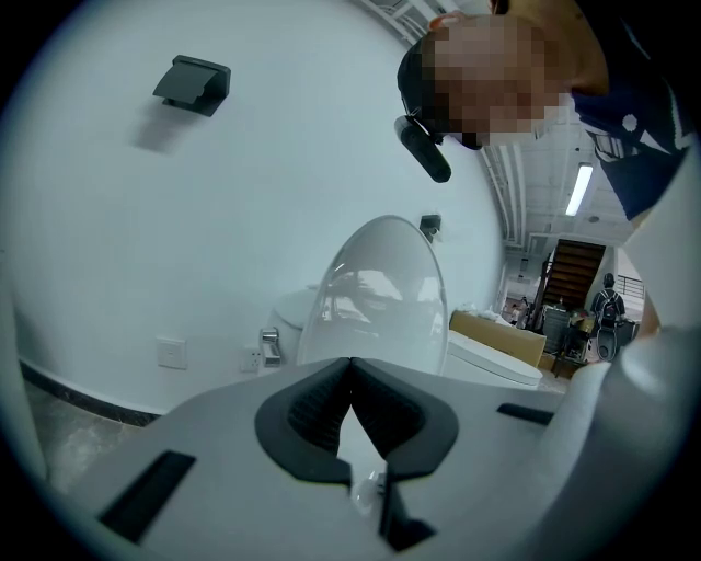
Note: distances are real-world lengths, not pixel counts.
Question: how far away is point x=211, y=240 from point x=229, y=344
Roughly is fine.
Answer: 12 inches

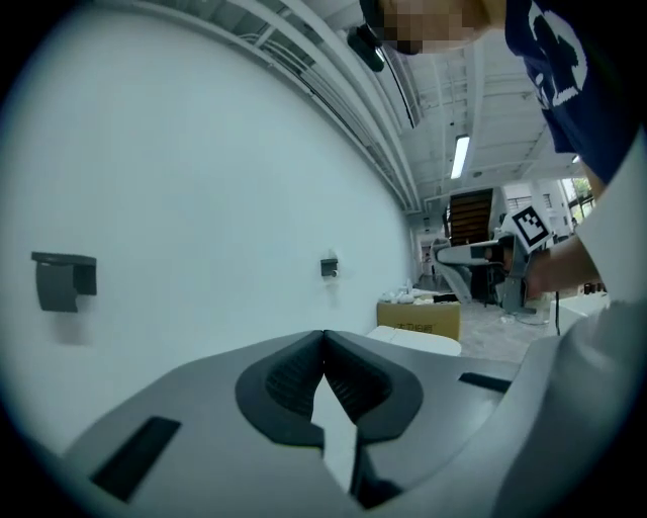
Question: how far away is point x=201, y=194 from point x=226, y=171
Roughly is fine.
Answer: 7 inches

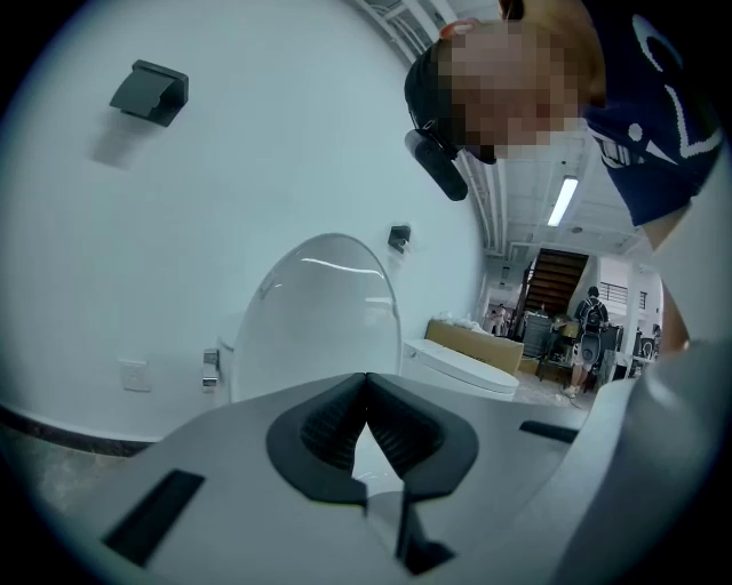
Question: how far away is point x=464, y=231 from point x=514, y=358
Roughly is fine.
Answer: 69 inches

